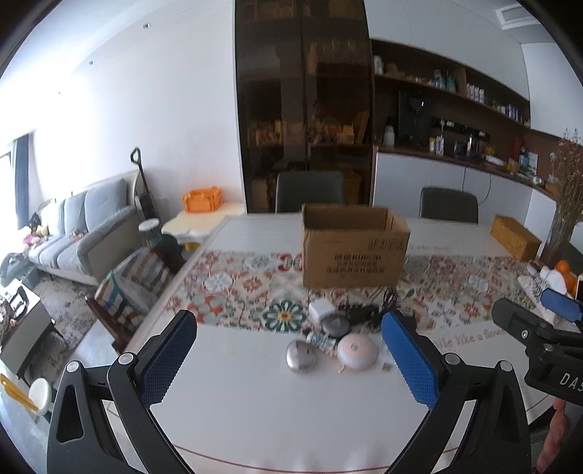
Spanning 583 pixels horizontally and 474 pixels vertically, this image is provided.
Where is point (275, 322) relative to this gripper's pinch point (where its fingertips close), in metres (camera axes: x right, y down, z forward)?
(-0.028, 0.115, 0.302)

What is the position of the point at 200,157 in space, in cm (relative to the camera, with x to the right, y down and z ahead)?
(-75.1, -76.9, 168.7)

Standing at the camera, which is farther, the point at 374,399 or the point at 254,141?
the point at 254,141

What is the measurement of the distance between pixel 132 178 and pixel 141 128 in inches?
19.77

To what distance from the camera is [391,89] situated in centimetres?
121.8

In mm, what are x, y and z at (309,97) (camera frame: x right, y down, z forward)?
(126, -911, 1134)

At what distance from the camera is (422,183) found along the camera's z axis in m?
1.164

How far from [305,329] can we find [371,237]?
0.223 meters

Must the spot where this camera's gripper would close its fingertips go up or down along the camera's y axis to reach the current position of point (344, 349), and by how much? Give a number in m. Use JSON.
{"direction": "down", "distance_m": 0.133}

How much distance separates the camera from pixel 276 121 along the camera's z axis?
125.8cm

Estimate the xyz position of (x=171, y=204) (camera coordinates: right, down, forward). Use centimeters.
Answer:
(-113.4, -42.4, 192.1)

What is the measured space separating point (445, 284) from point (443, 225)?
44.2 cm

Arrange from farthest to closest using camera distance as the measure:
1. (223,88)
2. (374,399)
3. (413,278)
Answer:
(223,88) > (413,278) > (374,399)

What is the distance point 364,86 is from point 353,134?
1.110 ft

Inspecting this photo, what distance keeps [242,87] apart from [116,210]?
1.626 metres

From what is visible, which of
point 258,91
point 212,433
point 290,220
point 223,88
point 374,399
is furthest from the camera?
point 223,88

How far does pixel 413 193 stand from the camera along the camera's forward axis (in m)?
1.206

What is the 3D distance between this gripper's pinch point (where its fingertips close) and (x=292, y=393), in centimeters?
25.7

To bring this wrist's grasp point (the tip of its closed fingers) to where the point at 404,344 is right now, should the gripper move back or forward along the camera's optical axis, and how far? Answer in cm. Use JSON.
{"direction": "back", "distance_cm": 5.0}

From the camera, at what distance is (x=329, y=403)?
0.916ft

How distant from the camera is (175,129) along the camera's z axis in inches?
62.06

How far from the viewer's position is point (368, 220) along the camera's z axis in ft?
1.836

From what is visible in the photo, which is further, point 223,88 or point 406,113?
point 223,88

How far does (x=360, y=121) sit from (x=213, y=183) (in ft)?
4.166

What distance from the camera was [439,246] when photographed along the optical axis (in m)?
0.657

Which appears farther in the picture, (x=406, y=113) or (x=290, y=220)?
(x=406, y=113)

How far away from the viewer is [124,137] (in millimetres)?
1614
